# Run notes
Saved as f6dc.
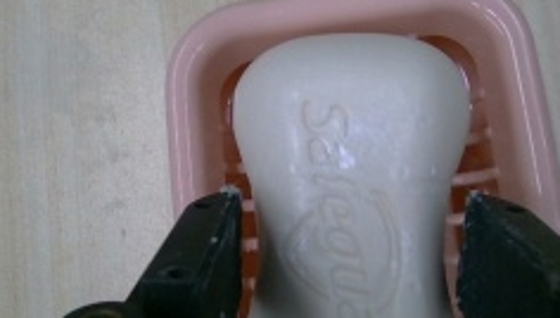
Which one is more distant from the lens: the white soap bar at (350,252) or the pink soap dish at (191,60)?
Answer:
pink soap dish
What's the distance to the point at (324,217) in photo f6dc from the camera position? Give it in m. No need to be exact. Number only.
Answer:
0.08
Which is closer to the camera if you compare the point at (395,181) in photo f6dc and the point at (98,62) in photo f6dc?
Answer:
point at (395,181) in photo f6dc
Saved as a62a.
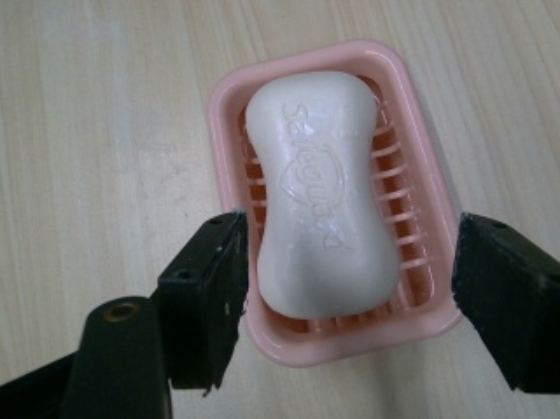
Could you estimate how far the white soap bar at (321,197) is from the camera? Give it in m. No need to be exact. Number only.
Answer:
0.13
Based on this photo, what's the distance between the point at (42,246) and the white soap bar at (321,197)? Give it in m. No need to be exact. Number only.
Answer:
0.15
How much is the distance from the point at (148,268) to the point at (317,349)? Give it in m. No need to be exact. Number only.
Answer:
0.09
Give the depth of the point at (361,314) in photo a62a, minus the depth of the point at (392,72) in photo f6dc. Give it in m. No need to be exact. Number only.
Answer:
0.06
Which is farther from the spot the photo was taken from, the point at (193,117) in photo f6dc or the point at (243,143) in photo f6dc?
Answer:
point at (193,117) in photo f6dc
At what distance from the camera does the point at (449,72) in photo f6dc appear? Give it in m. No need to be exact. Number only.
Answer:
0.09
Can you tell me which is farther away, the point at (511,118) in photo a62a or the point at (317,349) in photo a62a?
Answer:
point at (511,118) in photo a62a
